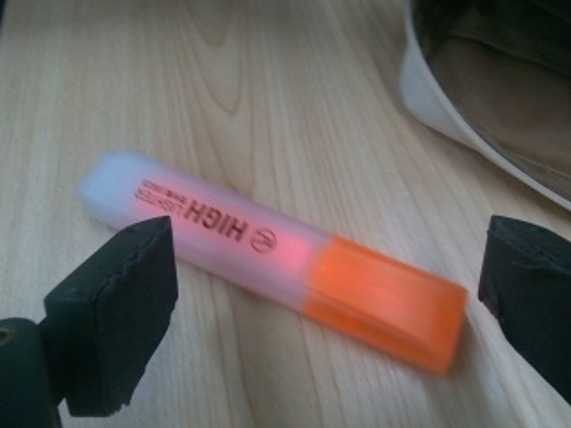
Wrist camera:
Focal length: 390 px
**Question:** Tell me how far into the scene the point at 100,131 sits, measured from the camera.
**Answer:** About 15 cm.

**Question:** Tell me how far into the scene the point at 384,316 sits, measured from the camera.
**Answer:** About 10 cm.

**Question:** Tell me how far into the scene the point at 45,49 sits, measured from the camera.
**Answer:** About 17 cm.

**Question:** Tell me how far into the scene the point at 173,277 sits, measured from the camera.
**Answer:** About 9 cm.

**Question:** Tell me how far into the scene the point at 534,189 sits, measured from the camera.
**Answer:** About 13 cm.

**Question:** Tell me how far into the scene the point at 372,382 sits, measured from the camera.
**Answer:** About 10 cm.

